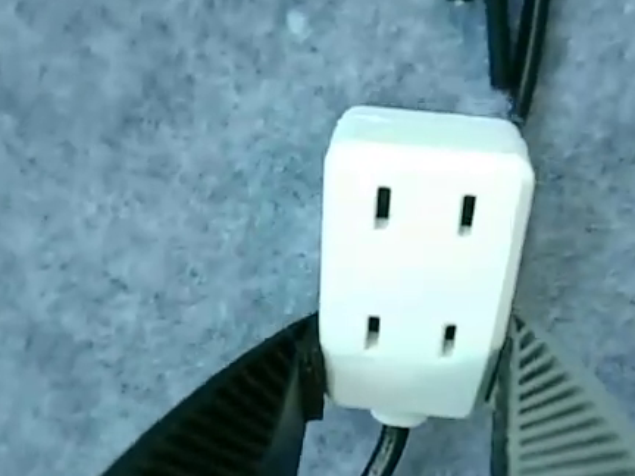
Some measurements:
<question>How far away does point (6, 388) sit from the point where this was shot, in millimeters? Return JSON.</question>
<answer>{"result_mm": 131}</answer>
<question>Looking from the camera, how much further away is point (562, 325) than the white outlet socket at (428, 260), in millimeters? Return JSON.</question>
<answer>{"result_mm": 27}</answer>
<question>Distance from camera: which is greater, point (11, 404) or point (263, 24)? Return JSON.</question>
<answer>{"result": "point (11, 404)"}</answer>
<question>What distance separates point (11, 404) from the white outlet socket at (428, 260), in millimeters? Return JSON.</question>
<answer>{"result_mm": 86}</answer>
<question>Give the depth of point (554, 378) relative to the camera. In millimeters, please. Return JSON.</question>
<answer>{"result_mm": 100}</answer>
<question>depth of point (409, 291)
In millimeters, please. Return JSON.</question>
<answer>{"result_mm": 105}</answer>
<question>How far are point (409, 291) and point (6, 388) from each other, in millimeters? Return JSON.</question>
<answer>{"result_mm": 80}</answer>
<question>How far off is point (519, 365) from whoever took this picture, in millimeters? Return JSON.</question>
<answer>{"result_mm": 104}</answer>
